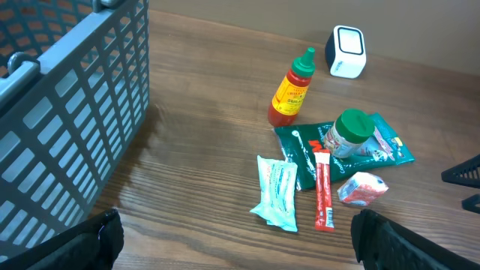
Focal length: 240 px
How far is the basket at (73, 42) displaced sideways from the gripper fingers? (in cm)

13.0 centimeters left

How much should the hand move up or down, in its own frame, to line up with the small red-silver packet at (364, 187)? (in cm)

18.0 centimeters down

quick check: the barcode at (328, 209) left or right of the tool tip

Right

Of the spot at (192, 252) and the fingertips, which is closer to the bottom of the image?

The spot at (192, 252)

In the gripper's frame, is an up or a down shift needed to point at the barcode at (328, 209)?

Down

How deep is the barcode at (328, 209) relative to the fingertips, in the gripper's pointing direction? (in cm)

25.3 centimeters

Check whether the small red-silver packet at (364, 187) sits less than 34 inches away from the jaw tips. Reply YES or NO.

YES

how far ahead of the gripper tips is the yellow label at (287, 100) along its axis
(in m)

0.380 meters

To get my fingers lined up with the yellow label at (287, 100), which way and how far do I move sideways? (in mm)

89 millimeters right

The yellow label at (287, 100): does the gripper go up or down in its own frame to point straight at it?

Down

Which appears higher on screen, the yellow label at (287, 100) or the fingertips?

The yellow label at (287, 100)

